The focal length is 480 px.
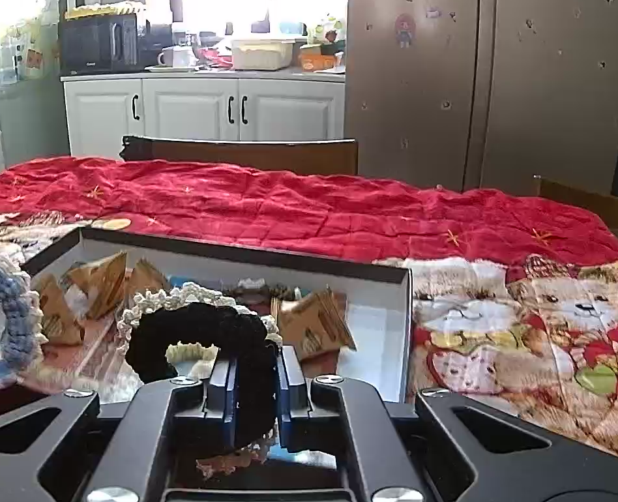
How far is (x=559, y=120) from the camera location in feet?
4.312

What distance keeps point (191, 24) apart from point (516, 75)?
1.546 meters

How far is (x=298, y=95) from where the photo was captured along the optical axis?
181.8 centimetres

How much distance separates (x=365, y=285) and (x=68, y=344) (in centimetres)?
24.2

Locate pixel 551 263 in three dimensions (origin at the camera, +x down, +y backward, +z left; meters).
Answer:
(0.015, -0.477, -0.262)

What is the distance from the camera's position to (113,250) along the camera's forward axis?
0.438 meters

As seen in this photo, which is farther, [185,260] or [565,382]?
[185,260]

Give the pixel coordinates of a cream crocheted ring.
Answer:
(189, 350)

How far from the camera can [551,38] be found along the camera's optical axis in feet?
3.998

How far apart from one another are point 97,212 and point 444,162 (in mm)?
1134

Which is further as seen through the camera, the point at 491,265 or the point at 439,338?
the point at 491,265

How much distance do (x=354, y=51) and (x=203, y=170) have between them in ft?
2.890

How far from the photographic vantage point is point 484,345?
35.2 cm

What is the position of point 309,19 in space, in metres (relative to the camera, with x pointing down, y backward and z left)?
(-1.045, -2.026, -0.020)

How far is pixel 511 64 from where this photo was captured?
1.284 m

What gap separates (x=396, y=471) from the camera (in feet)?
0.210

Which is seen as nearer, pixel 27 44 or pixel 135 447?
pixel 135 447

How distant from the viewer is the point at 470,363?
33.7 cm

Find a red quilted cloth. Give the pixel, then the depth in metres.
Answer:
[326,208], 0.606 metres
